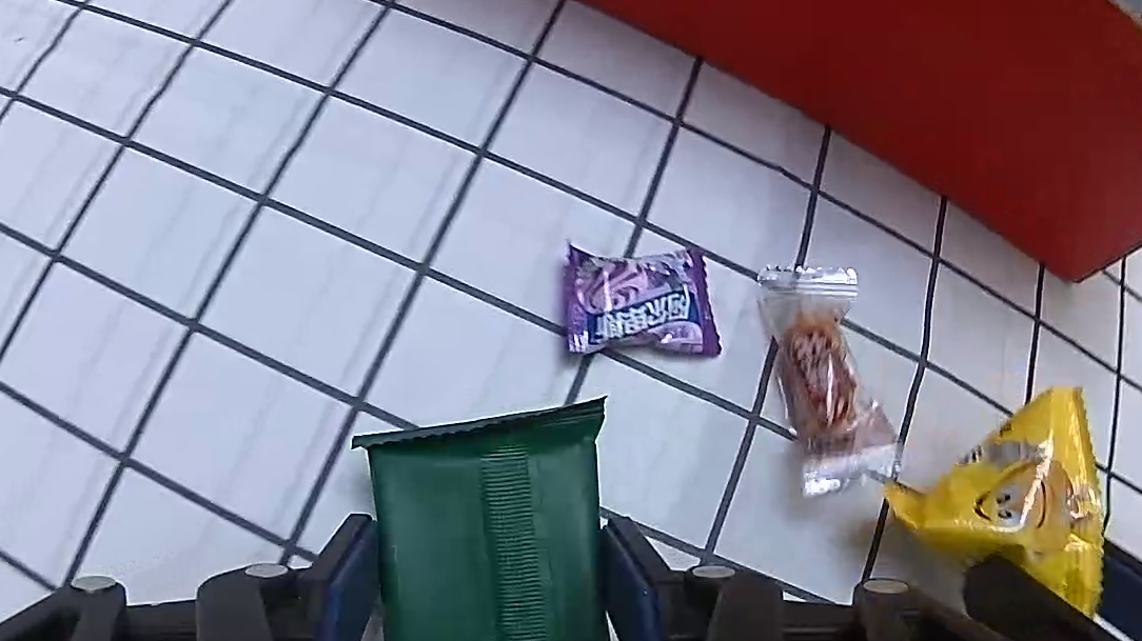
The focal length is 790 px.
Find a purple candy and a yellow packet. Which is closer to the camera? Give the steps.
Purple candy: pixel (652, 297), depth ≈ 19.7 cm
Yellow packet: pixel (1021, 497), depth ≈ 15.0 cm
Comparison: 15.0 < 19.7
Closer: yellow packet
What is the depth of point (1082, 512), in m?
0.144
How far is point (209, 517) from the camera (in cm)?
17.9
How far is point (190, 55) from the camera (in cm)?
21.5
